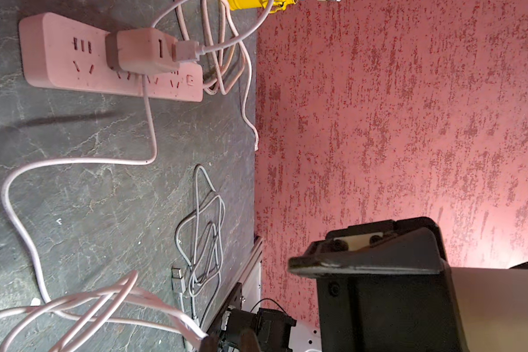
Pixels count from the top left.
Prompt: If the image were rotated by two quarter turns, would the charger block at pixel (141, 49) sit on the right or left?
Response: Right

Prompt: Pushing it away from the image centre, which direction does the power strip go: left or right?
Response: Left

